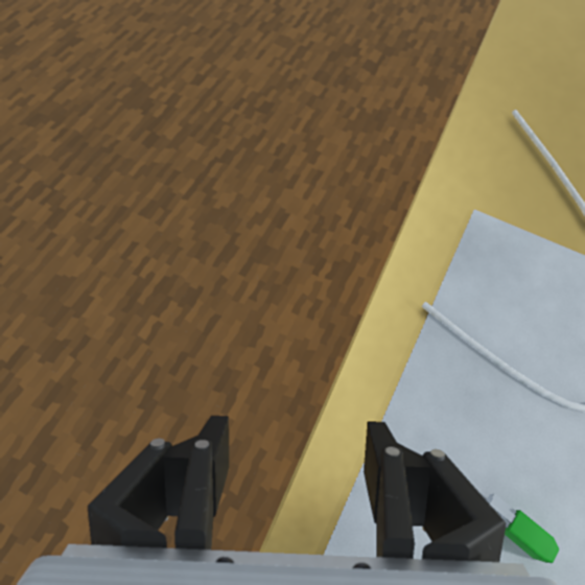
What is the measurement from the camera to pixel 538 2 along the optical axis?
562 millimetres

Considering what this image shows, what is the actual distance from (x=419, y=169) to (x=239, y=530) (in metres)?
1.181

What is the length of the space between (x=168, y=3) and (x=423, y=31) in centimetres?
106.9

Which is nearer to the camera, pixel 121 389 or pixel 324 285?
pixel 121 389

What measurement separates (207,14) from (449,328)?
78.08 inches

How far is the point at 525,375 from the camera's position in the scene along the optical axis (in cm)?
31.9

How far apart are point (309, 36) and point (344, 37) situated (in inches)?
5.52

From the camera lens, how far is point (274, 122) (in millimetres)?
1564

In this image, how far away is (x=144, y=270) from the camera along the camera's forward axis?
1256 millimetres

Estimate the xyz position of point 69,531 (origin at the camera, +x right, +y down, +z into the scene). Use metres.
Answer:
(-0.467, 0.500, 0.942)

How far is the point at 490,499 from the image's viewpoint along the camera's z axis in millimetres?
270

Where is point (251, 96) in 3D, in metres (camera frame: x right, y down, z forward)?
(-0.149, -0.707, 1.625)

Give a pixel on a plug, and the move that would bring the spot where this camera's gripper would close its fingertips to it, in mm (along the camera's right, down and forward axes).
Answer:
(525, 532), offset (133, 78, 81)

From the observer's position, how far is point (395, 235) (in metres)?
1.352

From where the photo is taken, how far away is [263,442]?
1.046 metres

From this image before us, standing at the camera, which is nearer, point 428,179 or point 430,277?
point 430,277

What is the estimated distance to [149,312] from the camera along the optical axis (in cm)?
119.3
